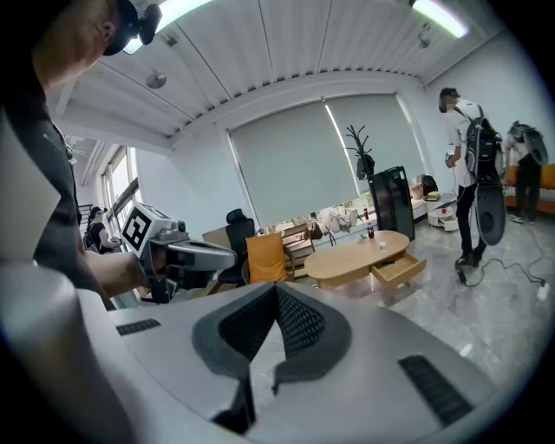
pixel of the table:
[355, 257]
